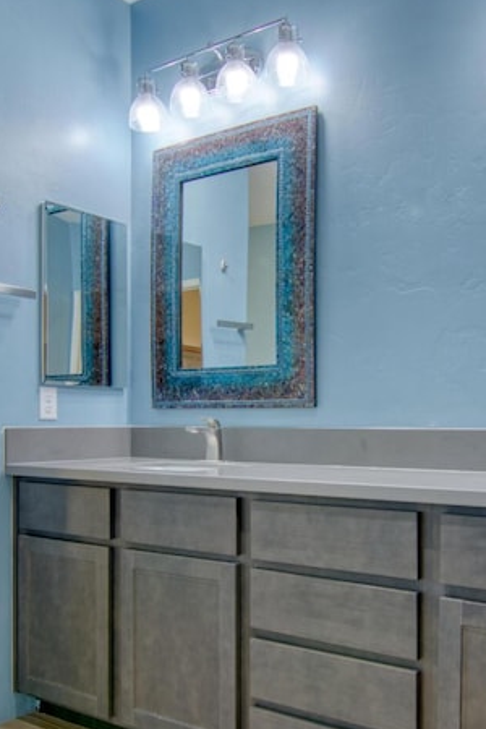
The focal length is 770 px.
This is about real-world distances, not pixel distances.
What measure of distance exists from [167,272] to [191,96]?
2.05 ft

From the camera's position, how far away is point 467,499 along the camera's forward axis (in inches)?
62.1

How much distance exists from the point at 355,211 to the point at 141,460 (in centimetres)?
118

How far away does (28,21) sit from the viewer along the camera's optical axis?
2782 millimetres

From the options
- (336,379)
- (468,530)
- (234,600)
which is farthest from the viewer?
(336,379)

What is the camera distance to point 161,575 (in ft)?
7.09

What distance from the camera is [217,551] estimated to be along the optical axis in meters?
2.03

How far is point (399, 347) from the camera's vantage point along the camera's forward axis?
2.30 m

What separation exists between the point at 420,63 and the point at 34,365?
1580 mm

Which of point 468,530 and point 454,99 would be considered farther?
point 454,99

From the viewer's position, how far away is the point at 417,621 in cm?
167

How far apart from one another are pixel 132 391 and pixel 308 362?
2.80 feet

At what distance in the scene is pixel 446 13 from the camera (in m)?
2.30

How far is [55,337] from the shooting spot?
279 centimetres

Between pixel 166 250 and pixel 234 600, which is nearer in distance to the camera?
pixel 234 600

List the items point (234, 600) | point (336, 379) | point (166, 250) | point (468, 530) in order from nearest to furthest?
1. point (468, 530)
2. point (234, 600)
3. point (336, 379)
4. point (166, 250)

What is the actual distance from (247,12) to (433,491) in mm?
1915

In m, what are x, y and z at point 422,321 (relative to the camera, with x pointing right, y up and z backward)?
(0.53, 0.12, -2.26)

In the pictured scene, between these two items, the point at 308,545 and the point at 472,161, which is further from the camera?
the point at 472,161

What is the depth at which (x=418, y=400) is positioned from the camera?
2.25 metres

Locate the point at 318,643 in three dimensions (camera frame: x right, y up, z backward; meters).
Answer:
(0.18, -0.68, -1.82)

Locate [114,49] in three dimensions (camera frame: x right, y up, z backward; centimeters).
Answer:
(-49, 120, -308)

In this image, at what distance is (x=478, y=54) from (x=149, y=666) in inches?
77.7
